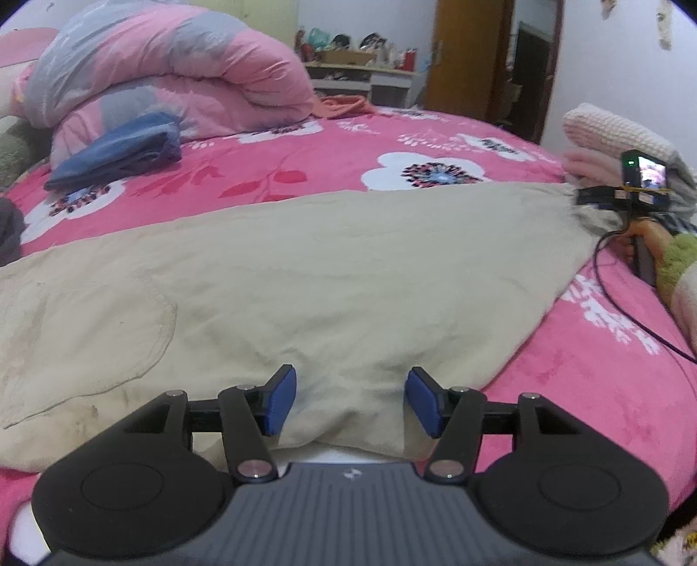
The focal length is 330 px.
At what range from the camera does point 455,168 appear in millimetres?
528

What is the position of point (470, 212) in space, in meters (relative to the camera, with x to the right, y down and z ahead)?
(0.142, -0.101, 0.358)

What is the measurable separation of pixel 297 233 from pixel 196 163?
1.128 feet

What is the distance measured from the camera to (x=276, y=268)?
0.234 metres

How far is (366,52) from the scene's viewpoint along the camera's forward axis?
1756mm

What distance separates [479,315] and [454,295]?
0.026 metres

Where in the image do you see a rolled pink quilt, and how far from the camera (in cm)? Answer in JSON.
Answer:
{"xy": [166, 74], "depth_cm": 51.2}

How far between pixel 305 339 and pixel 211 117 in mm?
652

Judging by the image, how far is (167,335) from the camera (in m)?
0.174

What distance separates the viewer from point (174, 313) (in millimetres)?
188

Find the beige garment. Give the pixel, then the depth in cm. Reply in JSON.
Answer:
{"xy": [314, 279], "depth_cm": 22.9}

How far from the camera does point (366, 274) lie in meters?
0.242

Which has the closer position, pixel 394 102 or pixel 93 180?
pixel 93 180

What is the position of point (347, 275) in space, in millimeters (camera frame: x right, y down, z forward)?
(-3, -16, 238)

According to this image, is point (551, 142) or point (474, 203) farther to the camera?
point (551, 142)

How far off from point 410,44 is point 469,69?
49.8cm

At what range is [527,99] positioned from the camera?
252.4cm

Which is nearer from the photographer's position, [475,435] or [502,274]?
[475,435]

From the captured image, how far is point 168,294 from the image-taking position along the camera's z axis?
0.200 m
